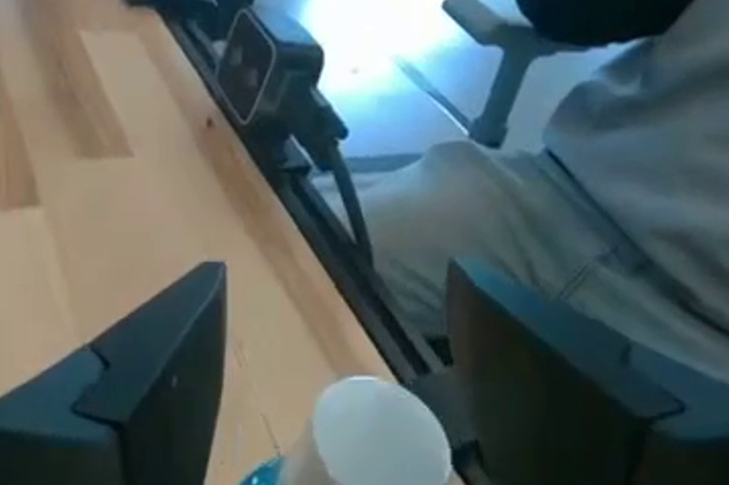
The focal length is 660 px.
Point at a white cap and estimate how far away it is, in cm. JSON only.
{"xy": [368, 461], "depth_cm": 9.1}
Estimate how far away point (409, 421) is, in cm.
9.9
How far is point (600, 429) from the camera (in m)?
0.065
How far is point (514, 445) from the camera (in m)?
0.083
